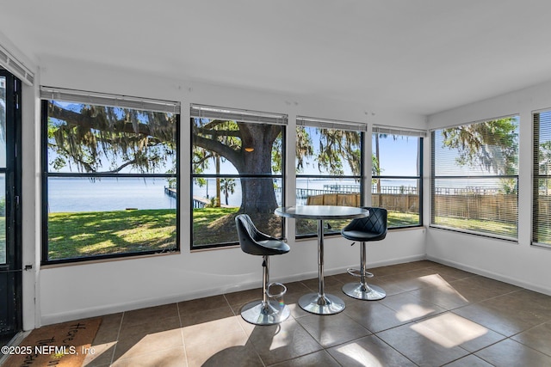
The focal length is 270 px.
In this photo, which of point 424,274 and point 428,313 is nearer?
point 428,313

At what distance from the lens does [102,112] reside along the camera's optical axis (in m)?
2.86

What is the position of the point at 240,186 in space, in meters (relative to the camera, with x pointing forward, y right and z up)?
(3.49, -0.44, -0.04)

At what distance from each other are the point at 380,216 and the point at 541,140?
2084 millimetres

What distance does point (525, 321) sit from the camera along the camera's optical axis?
2.54 metres

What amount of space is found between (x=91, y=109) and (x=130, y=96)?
0.41 meters

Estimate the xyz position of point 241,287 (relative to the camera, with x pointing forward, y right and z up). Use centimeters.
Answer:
(335, -41, -127)

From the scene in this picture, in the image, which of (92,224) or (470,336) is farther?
(92,224)

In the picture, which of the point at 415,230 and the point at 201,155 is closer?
the point at 201,155

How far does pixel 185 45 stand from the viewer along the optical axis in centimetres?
230

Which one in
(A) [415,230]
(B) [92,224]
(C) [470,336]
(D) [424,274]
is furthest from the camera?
(A) [415,230]

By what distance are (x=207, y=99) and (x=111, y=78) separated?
0.96m

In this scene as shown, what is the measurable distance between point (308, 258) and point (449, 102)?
2981 mm

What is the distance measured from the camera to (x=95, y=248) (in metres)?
2.84

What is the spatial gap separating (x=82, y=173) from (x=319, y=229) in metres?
2.50

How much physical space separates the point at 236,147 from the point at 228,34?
4.95 feet

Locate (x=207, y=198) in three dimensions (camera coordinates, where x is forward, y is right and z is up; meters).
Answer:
(3.33, -0.83, -0.18)

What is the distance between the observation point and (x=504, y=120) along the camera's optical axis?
3635 mm

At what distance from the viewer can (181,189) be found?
10.2 feet

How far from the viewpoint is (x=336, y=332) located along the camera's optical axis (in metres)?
2.39

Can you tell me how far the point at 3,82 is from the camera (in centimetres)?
229

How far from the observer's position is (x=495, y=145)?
12.3ft

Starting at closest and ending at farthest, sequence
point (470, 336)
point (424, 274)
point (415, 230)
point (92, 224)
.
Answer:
point (470, 336)
point (92, 224)
point (424, 274)
point (415, 230)
